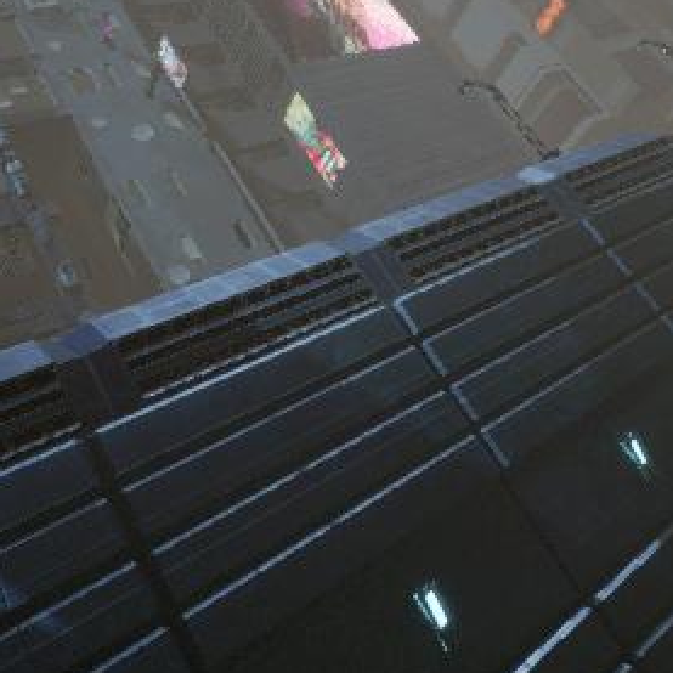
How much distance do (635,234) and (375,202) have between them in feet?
48.1

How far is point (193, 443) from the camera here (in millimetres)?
12203

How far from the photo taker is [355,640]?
1194 centimetres

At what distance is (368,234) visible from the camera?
16405 millimetres

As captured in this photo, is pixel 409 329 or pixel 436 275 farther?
pixel 436 275

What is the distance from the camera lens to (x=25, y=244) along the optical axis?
28403 mm

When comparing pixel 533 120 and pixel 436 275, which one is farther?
pixel 533 120

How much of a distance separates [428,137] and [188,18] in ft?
46.2

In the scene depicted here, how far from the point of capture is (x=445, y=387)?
14.6m

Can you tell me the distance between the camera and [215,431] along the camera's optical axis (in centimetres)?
1240

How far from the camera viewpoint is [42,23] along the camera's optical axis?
103ft

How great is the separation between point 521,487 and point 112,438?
7.01m

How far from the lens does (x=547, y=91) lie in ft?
186

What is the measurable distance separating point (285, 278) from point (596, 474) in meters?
6.82

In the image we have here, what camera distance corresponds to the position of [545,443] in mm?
14561

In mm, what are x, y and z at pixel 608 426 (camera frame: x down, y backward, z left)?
(1636, -15508, -5312)

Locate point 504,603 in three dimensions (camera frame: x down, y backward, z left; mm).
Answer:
(4084, -13016, -2659)

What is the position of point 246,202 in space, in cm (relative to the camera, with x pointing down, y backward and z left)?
(-586, -3278, 381)

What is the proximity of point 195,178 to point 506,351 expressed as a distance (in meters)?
18.7

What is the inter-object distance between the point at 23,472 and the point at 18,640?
207cm

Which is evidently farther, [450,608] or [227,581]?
[450,608]

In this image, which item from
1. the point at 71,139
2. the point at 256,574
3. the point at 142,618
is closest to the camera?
the point at 142,618

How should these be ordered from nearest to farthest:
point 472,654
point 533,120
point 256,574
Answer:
point 256,574 < point 472,654 < point 533,120
